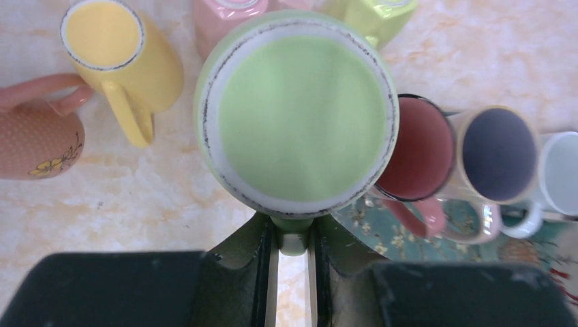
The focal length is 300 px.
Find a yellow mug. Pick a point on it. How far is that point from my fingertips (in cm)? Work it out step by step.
Where the fingertips would meet: at (293, 202), depth ≈ 14.9 cm
Yellow mug: at (121, 52), depth ≈ 21.3 cm
Ahead = object depth - fingertip depth = 21.3 - 14.9 = 6.4 cm
Right of the fingertips ≈ -12.6 cm
Down from the fingertips ≈ -10.0 cm
Distance = √(ahead² + right² + down²) = √(6.4² + (-12.6)² + (-10.0)²) = 17.3 cm
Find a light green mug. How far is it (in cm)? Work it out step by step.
Pixel: (298, 108)
Edge pixels: (249, 20), (342, 206)
Apparent span = √((342 - 249)² + (206 - 20)²) = 208 px
True span ≈ 5.9 cm
Depth = focal length · true span / apparent span = 300 · 5.9 / 208 = 8.5 cm
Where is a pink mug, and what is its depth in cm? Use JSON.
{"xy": [41, 129], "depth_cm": 23.7}
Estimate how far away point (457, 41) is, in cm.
38.8
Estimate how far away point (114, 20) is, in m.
0.212
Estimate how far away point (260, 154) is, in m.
0.083
